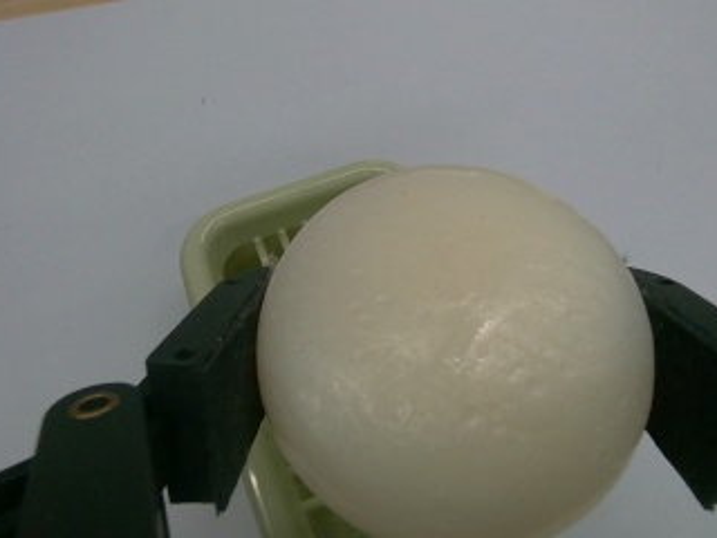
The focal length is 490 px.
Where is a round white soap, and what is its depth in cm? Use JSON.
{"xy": [458, 346], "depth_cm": 6.7}
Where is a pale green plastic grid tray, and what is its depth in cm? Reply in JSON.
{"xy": [236, 240], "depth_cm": 16.1}
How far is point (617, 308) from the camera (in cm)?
7.4
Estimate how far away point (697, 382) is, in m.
0.073
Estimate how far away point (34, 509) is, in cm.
4.9
